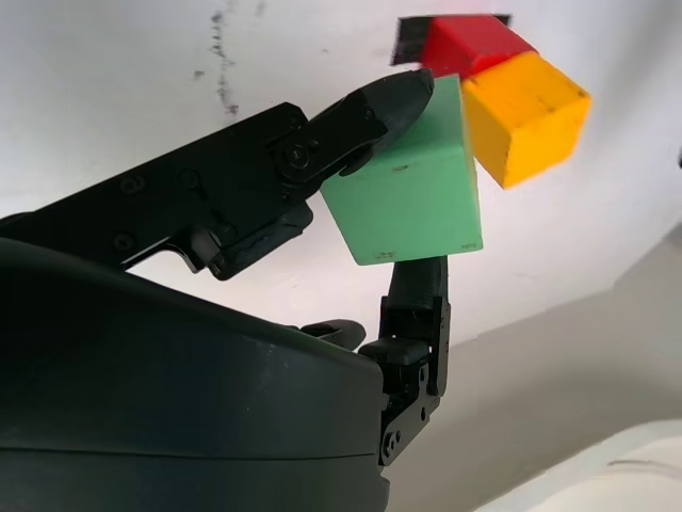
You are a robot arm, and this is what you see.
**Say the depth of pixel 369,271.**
45.8 centimetres.

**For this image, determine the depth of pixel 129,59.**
20.6 centimetres.

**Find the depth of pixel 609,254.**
73.6 centimetres.

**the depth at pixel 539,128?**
21.2 centimetres.

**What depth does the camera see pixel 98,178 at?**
25.2 centimetres.

